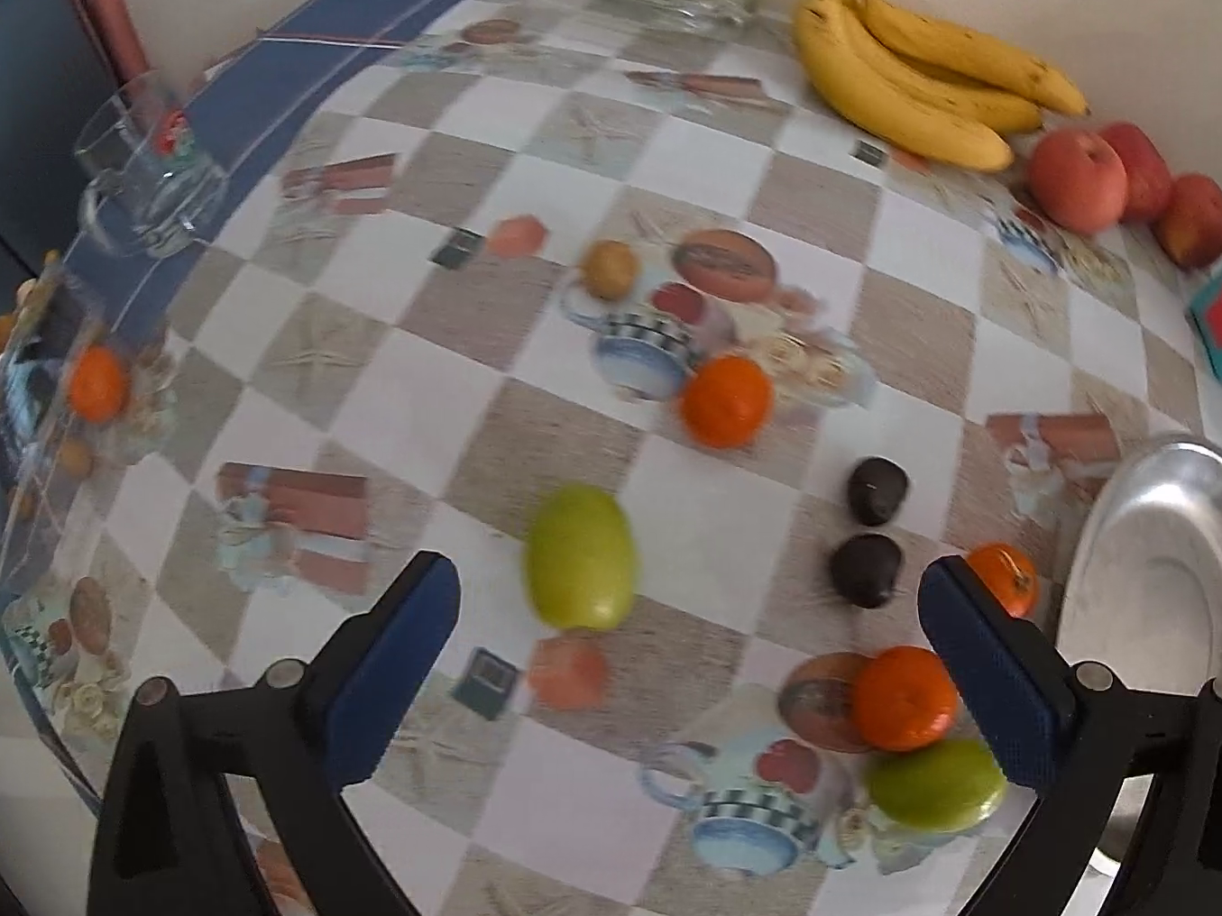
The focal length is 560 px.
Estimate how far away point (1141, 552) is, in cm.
21.1
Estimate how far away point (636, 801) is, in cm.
16.3
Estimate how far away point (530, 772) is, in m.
0.17
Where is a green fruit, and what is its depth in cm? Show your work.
Position in the image: (582, 562)
Edge pixels: (525, 555), (637, 557)
Size in pixels = √((637 − 525)² + (557 − 555)²) = 112 px
Real size ≈ 3.7 cm
Distance from the camera = focal length × real size / size in pixels = 560 × 3.7 / 112 = 18.5 cm
